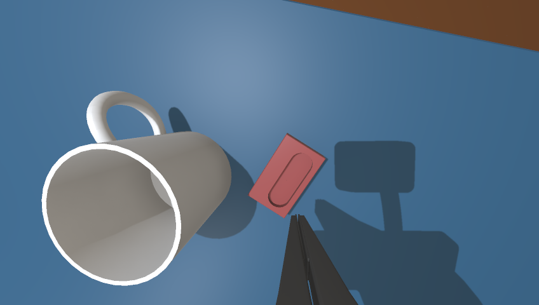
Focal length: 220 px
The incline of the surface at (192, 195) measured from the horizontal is 90°.
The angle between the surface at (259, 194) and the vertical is 90°.
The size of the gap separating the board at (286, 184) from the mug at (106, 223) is 2.1 centimetres.
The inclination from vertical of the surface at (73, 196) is 0°.
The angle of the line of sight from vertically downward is 11°.
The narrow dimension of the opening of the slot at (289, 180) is 2.0 centimetres.
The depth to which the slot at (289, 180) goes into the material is 0.6 centimetres.
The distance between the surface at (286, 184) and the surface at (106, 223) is 14.9 centimetres.
